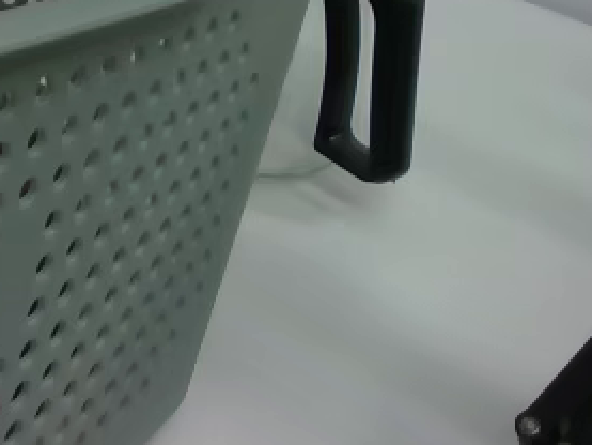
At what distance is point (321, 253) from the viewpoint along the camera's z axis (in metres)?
0.493

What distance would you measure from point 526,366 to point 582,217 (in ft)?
0.463

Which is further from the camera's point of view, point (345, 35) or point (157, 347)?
point (345, 35)

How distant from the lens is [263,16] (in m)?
0.299

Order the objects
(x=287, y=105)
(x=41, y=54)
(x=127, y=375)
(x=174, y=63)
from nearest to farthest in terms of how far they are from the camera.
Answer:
(x=41, y=54) < (x=174, y=63) < (x=127, y=375) < (x=287, y=105)

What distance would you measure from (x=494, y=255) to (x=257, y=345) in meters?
0.139

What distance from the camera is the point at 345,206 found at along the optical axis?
1.743ft

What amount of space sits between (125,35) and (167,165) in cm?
5.0

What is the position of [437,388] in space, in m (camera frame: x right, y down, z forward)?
(0.046, 0.054, 0.433)

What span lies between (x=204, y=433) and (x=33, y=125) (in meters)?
0.173

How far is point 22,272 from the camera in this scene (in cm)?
24.7

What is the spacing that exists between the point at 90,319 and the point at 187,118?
1.92 inches

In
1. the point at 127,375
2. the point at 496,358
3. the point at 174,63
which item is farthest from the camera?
the point at 496,358

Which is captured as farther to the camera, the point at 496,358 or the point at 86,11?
the point at 496,358

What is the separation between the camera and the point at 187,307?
339 mm

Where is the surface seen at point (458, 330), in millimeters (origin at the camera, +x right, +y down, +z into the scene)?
(57, 38, 469)

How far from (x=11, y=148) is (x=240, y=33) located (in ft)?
0.268

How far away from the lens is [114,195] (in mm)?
269

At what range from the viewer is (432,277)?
1.638 ft

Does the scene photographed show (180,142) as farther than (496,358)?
No

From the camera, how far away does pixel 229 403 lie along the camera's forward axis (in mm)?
398

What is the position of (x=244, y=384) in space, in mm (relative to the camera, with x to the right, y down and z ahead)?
(-16, 50, 407)

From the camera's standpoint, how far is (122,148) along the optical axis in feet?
0.868
